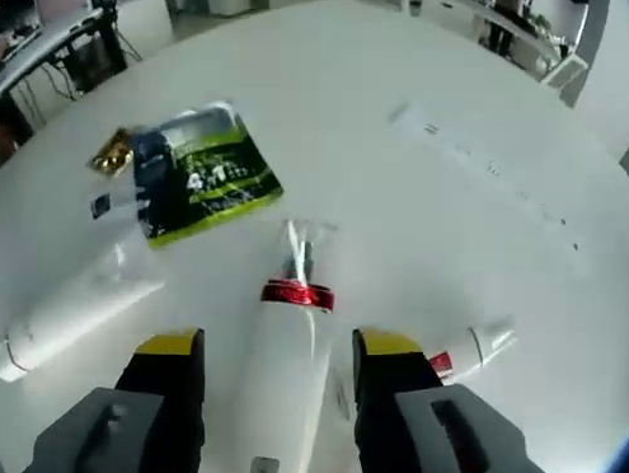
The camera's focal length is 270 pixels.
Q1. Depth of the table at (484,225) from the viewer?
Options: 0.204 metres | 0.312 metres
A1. 0.204 metres

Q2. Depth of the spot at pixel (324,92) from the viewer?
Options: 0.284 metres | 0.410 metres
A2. 0.284 metres

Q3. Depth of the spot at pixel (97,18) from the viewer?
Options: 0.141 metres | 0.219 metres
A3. 0.219 metres

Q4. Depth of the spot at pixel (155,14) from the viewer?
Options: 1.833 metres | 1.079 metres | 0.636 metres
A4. 1.079 metres

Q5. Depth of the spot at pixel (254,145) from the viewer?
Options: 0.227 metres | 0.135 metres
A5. 0.227 metres

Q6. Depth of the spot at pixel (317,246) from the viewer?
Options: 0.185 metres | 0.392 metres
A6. 0.185 metres

